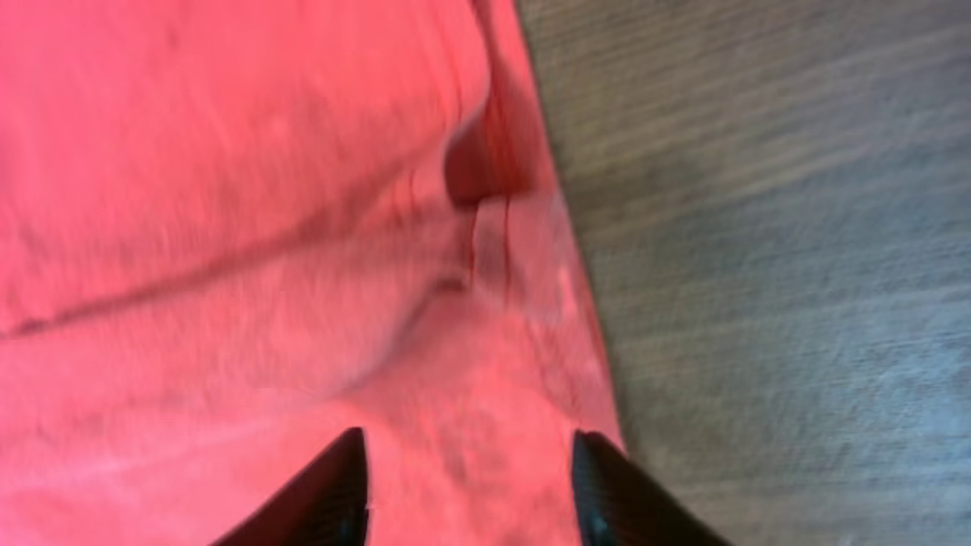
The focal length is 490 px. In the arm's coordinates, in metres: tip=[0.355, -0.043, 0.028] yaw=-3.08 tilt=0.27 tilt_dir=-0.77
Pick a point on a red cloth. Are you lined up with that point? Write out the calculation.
Red cloth: at (292, 272)
Where the gripper would land: (508, 365)
Offset right in the picture: about -0.063 m
Offset up in the picture: about 0.023 m
Picture right, in the arm's axes = (cos(yaw), sin(yaw)) = (cos(-3.08), sin(-3.08)) = (-0.998, -0.062)
Picture up, in the arm's axes = (-sin(yaw), cos(yaw)) = (0.062, -0.998)
Move = offset right * picture right + offset up * picture up = -0.063 * (-0.998, -0.062) + 0.023 * (0.062, -0.998) = (0.064, -0.019) m
New position = tip + move = (0.355, -0.043) + (0.064, -0.019) = (0.419, -0.062) m
Distance to move = sqrt(0.064^2 + (-0.019)^2) = 0.067 m
Lined up (within 0.02 m)? 0.067 >= 0.02, so no
